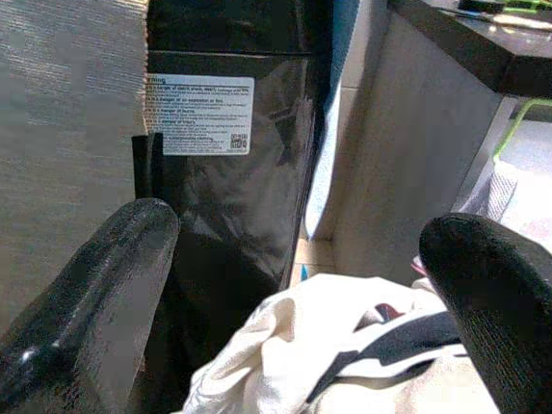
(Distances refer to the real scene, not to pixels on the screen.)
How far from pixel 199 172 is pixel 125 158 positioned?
0.149ft

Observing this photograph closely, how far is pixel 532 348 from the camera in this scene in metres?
0.07

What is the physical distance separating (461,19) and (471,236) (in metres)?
0.50

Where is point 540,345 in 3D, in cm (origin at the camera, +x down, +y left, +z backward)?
(2.3, -4.4, -6.5)

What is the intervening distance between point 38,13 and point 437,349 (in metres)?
0.24

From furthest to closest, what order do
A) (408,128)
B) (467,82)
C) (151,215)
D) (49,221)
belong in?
1. (408,128)
2. (467,82)
3. (49,221)
4. (151,215)

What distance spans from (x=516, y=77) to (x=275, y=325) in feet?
1.13

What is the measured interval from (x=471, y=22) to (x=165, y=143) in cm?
43.3

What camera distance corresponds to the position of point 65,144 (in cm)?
21.3

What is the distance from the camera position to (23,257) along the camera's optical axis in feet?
0.83

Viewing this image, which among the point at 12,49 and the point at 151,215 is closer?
the point at 151,215

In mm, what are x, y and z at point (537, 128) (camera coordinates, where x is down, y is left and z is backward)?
(-81, -269, -399)

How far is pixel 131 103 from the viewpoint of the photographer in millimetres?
203

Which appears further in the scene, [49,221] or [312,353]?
[49,221]

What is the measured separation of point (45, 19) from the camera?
179 millimetres

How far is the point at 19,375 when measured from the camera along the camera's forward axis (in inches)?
2.03

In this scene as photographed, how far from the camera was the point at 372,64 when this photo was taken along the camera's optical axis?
853 millimetres

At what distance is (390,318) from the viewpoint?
0.20 meters

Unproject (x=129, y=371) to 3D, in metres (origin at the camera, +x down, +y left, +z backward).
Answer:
(0.032, 0.029, -0.076)

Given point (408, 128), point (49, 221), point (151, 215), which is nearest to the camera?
point (151, 215)

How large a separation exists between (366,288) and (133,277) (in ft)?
0.58

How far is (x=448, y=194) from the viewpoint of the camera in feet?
1.60

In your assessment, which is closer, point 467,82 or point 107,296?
point 107,296
